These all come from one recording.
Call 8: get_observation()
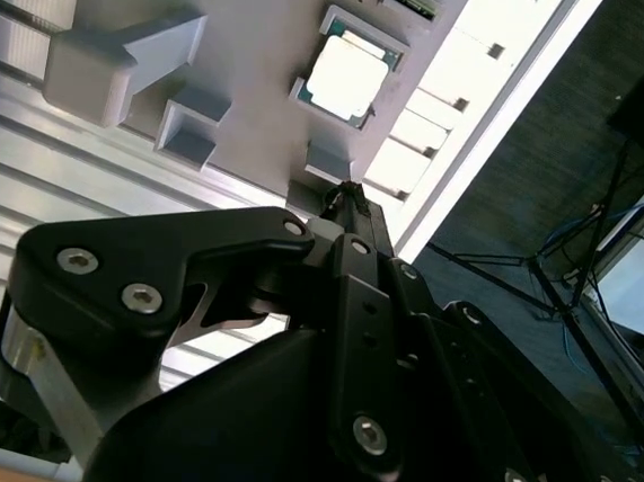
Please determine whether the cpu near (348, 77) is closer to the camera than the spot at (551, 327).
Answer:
Yep
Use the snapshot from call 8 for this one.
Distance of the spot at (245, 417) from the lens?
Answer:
67 millimetres
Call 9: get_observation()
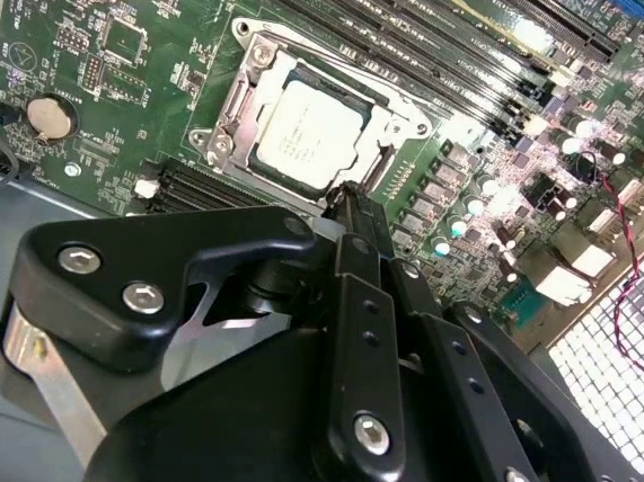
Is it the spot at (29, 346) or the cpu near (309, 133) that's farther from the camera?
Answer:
The cpu near (309, 133)
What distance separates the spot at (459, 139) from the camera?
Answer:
221 millimetres
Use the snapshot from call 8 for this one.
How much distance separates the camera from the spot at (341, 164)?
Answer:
320 millimetres
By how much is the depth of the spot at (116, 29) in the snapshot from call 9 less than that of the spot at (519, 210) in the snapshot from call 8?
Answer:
1099 millimetres
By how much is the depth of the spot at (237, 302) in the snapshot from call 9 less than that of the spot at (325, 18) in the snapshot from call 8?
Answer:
158 millimetres
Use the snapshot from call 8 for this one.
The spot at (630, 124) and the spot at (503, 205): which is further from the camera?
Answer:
The spot at (503, 205)
